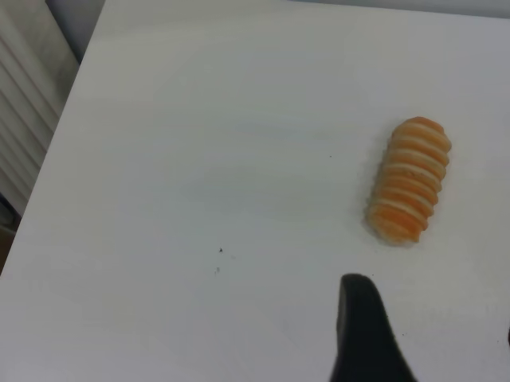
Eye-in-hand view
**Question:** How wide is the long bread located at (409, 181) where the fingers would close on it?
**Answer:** ~64 mm

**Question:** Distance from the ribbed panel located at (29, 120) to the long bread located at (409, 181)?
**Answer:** ~553 mm

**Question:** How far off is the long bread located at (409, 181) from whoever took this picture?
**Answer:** ~483 mm

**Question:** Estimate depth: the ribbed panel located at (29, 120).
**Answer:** ~726 mm

